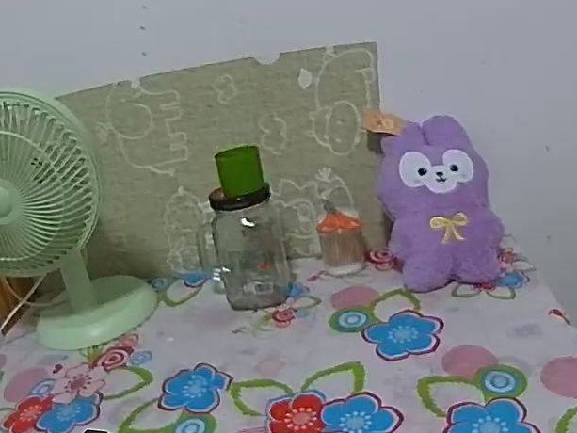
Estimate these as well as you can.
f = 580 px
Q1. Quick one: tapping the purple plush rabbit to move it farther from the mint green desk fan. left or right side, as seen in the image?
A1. left

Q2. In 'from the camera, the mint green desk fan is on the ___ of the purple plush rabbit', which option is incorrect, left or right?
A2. right

